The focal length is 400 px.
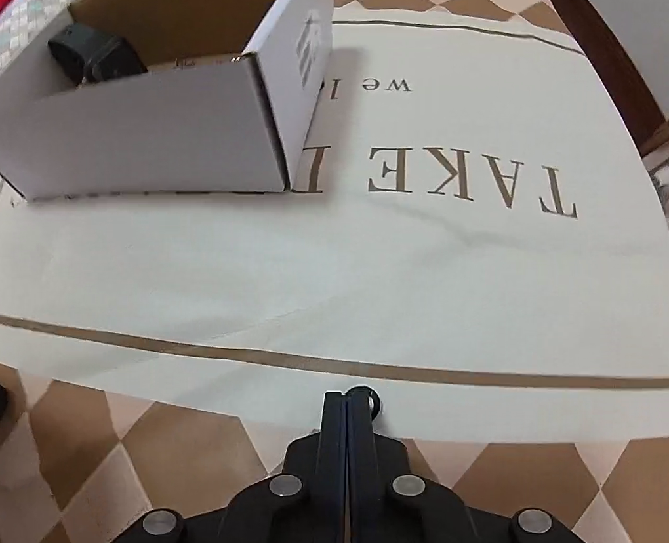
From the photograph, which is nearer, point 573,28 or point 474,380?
point 474,380

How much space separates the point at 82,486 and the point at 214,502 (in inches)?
2.41

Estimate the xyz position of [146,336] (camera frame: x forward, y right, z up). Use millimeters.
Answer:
(149, -76, -25)

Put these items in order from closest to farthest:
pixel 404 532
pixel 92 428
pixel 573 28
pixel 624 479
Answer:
pixel 404 532
pixel 624 479
pixel 92 428
pixel 573 28

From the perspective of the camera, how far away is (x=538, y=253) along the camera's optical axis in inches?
5.94

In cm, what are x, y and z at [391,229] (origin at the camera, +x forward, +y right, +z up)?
(16.0, 2.3, 1.7)

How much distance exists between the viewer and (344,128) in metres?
0.19

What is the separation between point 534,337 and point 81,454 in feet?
0.61

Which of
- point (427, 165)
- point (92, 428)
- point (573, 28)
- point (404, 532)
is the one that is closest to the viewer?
point (404, 532)

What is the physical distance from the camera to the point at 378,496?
0.07 m

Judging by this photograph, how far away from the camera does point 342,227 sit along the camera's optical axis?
162 mm

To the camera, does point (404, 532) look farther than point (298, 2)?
No

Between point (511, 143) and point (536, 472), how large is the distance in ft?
0.48

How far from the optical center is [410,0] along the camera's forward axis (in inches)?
9.76

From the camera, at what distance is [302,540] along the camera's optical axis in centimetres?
6.4

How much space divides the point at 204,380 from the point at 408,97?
0.17m

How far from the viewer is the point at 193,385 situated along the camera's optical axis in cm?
13.9

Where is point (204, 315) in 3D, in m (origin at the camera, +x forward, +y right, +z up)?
(0.151, -0.051, -0.017)

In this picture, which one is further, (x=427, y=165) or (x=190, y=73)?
(x=427, y=165)

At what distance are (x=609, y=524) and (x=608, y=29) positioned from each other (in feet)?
4.42

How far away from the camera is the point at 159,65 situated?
0.772ft

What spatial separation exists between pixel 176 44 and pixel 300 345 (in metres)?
0.22

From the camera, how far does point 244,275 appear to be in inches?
6.19
